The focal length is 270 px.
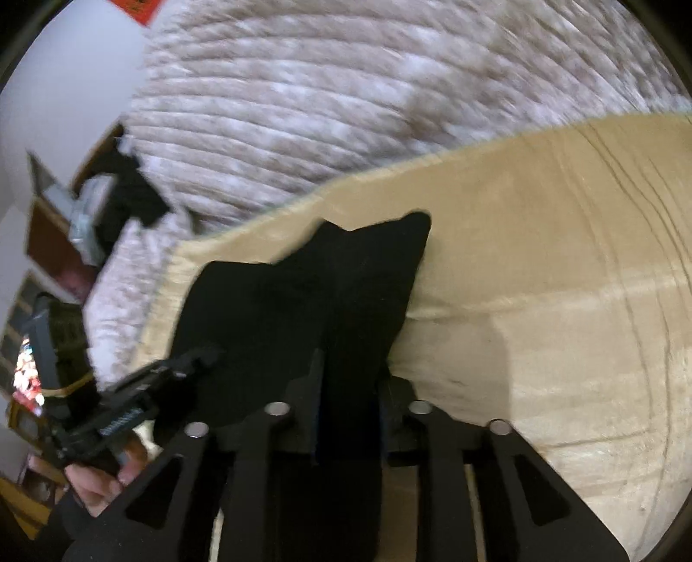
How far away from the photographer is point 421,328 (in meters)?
0.135

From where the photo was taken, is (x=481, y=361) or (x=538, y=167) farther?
(x=538, y=167)

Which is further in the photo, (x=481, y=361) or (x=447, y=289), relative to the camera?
(x=447, y=289)

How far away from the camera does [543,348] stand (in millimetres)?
89

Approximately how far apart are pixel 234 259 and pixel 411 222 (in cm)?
26.4

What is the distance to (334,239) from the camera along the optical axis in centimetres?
21.1

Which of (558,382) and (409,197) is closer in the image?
(558,382)

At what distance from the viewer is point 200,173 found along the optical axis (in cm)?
37.3

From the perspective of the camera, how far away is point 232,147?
1.071ft

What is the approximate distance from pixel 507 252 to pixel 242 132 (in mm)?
357

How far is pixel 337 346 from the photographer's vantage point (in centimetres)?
11.6

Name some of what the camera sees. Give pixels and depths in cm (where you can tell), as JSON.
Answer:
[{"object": "gold sheet", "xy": [541, 281], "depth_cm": 10.4}, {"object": "pants", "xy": [281, 311]}]

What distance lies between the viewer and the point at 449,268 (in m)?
0.144

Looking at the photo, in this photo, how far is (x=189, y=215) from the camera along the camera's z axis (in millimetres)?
443

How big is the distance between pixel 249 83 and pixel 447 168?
0.278m

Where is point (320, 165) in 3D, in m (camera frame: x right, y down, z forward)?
(-0.030, -0.156, 0.307)

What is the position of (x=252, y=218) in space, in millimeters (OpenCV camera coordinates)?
(-144, -112, 388)

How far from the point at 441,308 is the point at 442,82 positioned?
21.7cm
